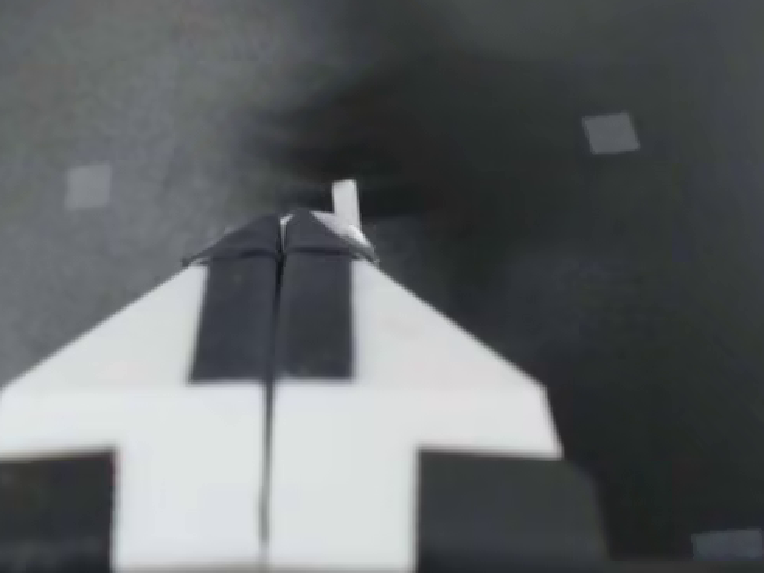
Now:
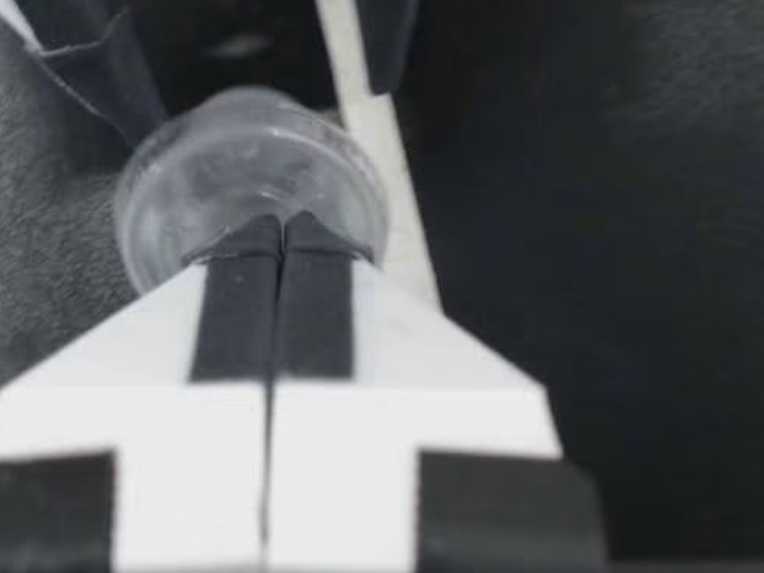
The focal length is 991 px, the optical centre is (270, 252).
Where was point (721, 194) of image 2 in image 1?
[516, 330]
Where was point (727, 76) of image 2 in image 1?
[527, 278]
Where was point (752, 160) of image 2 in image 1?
[533, 317]
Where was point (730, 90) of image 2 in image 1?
[527, 284]
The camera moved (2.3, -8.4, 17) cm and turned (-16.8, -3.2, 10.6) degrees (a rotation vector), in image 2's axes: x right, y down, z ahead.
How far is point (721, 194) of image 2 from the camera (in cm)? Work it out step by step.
Same point in image 1: (516, 330)
Lens distortion: small
With the camera's turn undone = (516, 330) rotated by (16.8, 3.2, -10.6) degrees = (566, -18)
Disparity in y = -18 − 194 = -212 px
Pixels from centre = -18 − 252 = -270 px
Depth = (focal length × move down − pixels from centre × move ahead) / disparity = (991 × (-8.4) − (-270) × 17) / (-212) = (-8324.4 − (-4590)) / (-212) = -3734.4 / (-212) = 17.6 cm
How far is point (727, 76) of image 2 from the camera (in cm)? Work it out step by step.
Same point in image 1: (527, 278)
Lens distortion: small
With the camera's turn undone = (527, 278) rotated by (16.8, 3.2, -10.6) degrees = (572, -77)
Disparity in x = 572 − 727 = -155 px
Pixels from centre = 572 − 270 = 302 px
Depth = (focal length × move right − pixels from centre × move ahead) / disparity = (991 × 2.3 − 302 × 17) / (-155) = (2279.3 − 5134) / (-155) = -2854.7 / (-155) = 18.4 cm
